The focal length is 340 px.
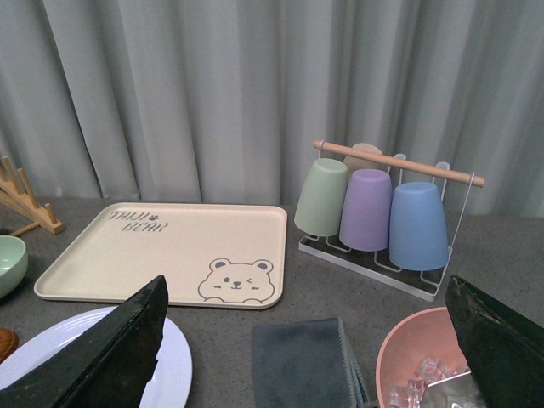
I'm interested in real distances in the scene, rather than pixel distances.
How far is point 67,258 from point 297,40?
55.5 cm

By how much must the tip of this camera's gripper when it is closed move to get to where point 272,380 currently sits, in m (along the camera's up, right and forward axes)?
(-0.174, -0.008, 0.283)

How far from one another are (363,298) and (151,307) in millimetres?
459

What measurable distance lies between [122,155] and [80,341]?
723 mm

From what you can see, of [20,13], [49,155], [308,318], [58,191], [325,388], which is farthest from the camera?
[58,191]

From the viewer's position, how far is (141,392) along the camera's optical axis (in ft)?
0.28

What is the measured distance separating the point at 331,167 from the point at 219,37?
29.7cm

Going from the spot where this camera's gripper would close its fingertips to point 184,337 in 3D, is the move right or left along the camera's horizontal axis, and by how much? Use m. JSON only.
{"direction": "left", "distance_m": 0.114}

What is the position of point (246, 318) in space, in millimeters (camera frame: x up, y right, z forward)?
(-154, -35, 471)

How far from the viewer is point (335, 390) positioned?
36.7cm

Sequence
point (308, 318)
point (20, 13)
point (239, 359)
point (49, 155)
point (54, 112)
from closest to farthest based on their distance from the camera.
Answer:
point (239, 359), point (308, 318), point (20, 13), point (54, 112), point (49, 155)

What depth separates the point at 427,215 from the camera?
441 millimetres

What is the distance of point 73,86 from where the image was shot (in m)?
0.63

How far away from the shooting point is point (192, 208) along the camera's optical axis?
72.9cm

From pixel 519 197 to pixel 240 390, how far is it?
2.222 ft

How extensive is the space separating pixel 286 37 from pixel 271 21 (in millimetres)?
40

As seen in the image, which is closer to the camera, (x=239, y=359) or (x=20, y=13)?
(x=239, y=359)

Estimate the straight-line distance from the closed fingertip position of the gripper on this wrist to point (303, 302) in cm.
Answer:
41.3

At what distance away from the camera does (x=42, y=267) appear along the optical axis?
1.869 feet

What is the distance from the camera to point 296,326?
43.7 cm

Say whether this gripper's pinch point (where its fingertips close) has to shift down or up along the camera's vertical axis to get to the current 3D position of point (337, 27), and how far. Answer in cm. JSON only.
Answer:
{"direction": "up", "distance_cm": 32.9}

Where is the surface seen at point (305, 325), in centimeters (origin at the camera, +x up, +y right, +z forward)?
(-15.2, 4.3, 43.7)

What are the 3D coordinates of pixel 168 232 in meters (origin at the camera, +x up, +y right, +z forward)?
(-0.048, -0.202, 0.659)

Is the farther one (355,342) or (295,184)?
(295,184)

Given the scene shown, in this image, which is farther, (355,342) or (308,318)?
(308,318)

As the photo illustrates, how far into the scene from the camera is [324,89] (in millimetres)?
619

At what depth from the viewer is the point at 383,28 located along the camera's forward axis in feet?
1.89
